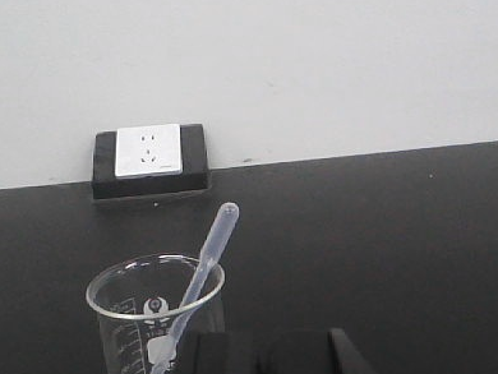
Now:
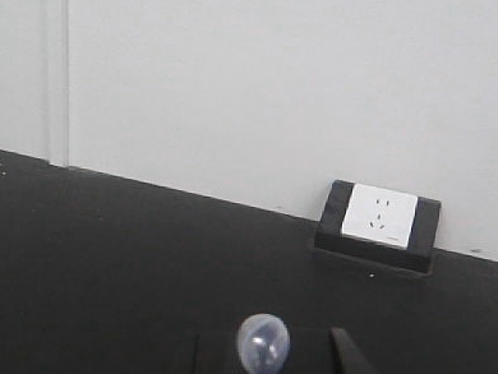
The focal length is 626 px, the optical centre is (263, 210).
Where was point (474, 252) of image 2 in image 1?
[245, 162]
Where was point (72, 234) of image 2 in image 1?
out of view
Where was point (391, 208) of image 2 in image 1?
[157, 141]
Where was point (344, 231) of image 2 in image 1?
[119, 174]
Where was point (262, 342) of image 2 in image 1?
moved
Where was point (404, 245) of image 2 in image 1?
[178, 169]
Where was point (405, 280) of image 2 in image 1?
[188, 198]
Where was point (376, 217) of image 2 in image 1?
[145, 153]
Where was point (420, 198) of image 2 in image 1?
[182, 125]
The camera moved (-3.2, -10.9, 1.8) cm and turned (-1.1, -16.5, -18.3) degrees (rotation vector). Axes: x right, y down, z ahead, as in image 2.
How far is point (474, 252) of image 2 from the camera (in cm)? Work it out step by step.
In image 1: (245, 162)
Lens distortion: small
Without the rotation = (245, 162) rotated by (1.1, 16.5, 18.3) degrees = (445, 174)
Shift in y = 174 - 252 = -78 px
Pixels from centre = 174 - 210 = -36 px
Depth = (focal length · move down - pixels from centre · move ahead) / shift = (626 · (-10.9) - (-36) · 1.8) / (-78) = (-6823.4 - (-64.8)) / (-78) = -6758.6 / (-78) = 86.6 cm
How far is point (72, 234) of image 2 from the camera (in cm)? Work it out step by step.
In image 1: out of view, so can't triangulate
Depth ≈ 76.6 cm
